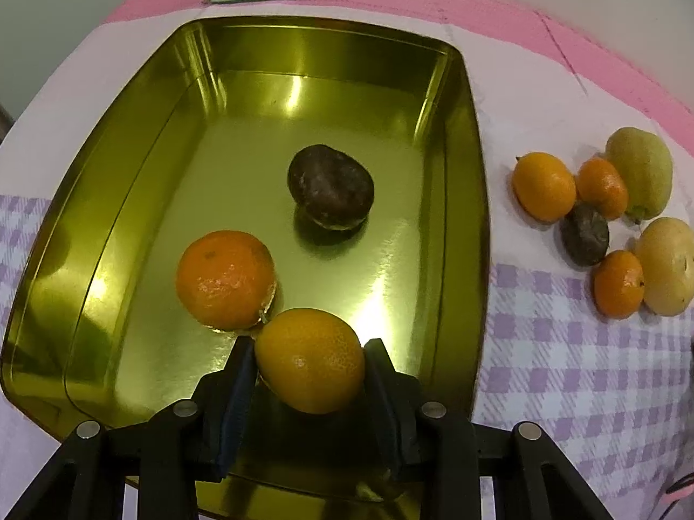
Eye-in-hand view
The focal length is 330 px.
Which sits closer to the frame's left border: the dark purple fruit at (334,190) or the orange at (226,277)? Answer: the orange
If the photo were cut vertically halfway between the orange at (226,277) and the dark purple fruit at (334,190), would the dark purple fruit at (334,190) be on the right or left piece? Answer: right
